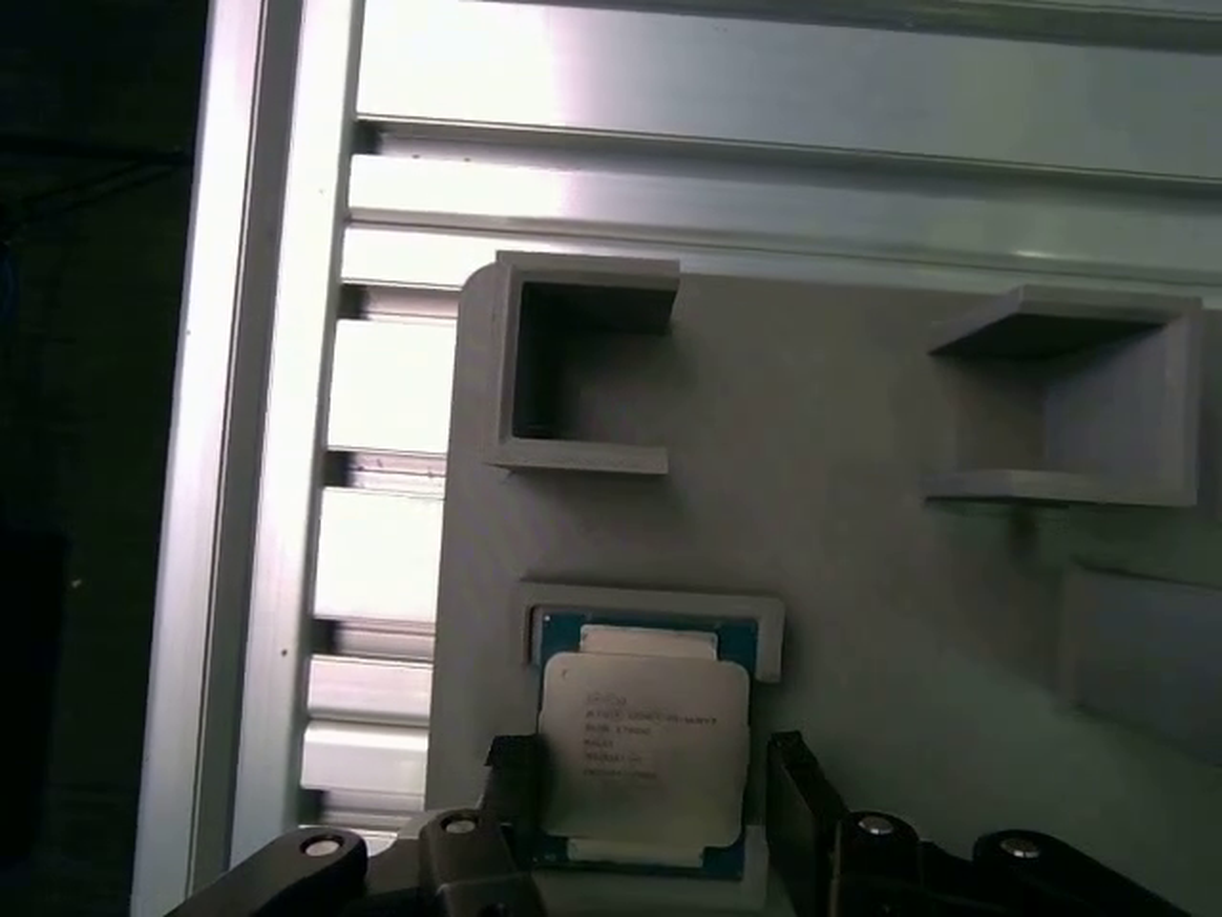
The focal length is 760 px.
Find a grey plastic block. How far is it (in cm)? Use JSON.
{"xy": [1075, 383], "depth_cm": 16.0}
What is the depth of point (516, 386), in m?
0.137
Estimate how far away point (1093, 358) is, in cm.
15.5
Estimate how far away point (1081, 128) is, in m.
0.181
